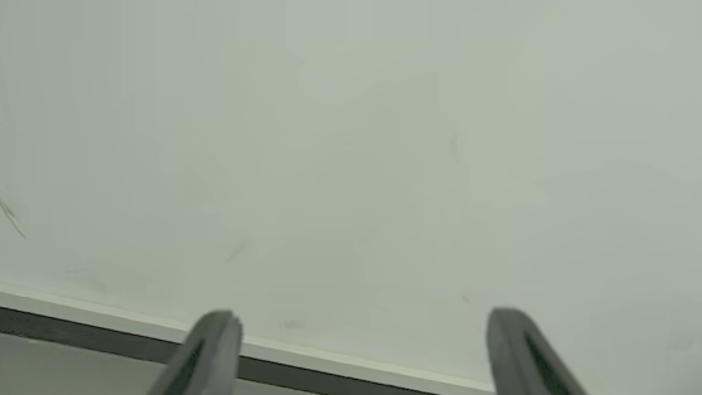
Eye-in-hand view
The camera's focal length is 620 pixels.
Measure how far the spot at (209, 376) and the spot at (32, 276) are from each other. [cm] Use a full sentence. Measured point to point, the spot at (209, 376) and the spot at (32, 276) are 74.3 centimeters apart.
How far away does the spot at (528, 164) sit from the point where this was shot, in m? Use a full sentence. The camera is separated from the spot at (528, 164) by 0.658 meters.
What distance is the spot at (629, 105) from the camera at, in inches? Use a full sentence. Looking through the camera, the spot at (629, 105) is about 24.8 inches away.
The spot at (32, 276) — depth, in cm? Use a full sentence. Relative to the camera, the spot at (32, 276) sits at a depth of 73.3 centimeters.
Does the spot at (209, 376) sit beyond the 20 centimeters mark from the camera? No
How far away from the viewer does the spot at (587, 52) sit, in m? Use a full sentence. The camera sees the spot at (587, 52) at a depth of 0.612 meters.
